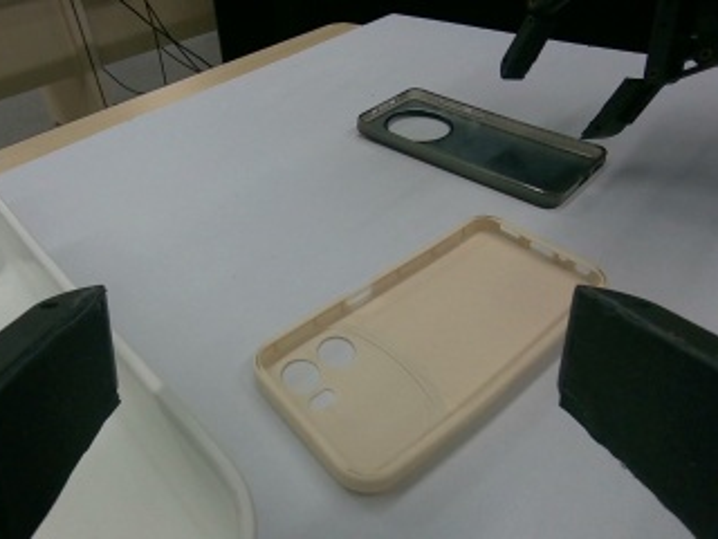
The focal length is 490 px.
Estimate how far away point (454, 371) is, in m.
0.209
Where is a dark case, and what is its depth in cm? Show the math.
Location: (483, 144)
Opposite edges: (370, 110), (583, 181)
Size in the image = √((583 - 370)² + (181 - 110)²) = 225 px
Actual size ≈ 17.0 cm
Depth = focal length × actual size / size in the image = 490 × 17.0 / 225 = 37.0 cm
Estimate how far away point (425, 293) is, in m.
0.247
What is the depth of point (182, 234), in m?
0.301
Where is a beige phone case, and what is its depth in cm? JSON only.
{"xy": [429, 346], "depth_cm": 22.0}
